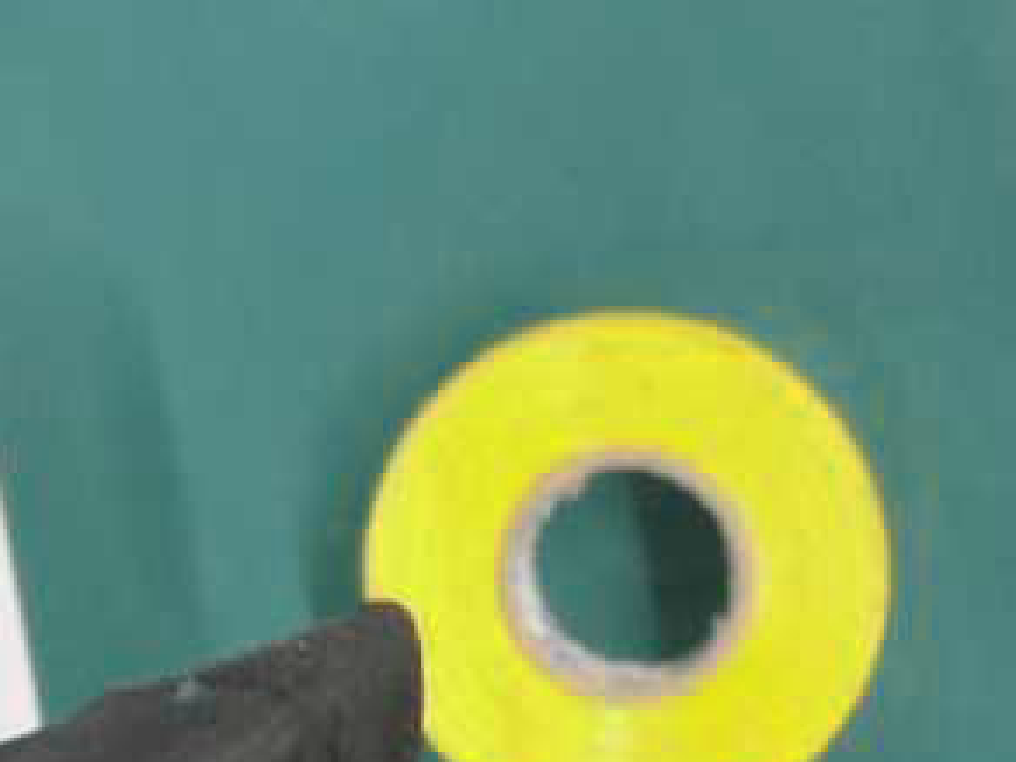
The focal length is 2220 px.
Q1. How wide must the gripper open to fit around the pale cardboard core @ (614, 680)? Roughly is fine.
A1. ~4cm

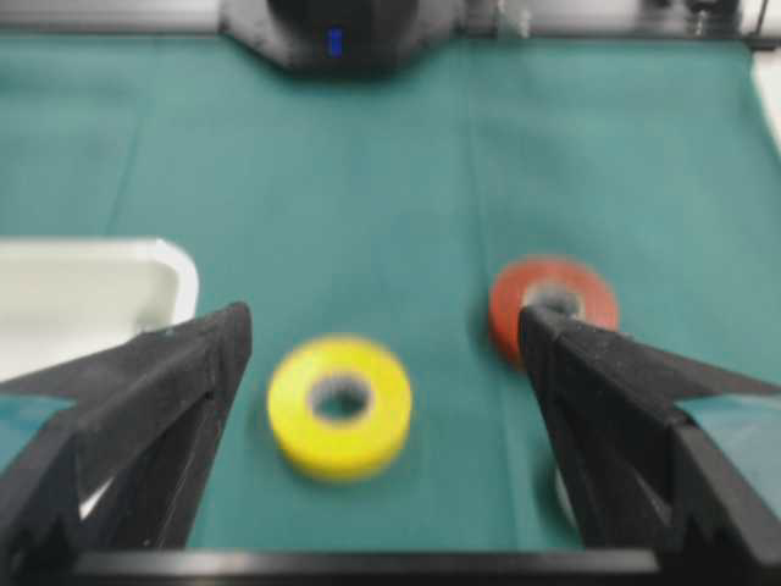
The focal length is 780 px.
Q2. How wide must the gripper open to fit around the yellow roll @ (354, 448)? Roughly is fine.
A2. ~7cm

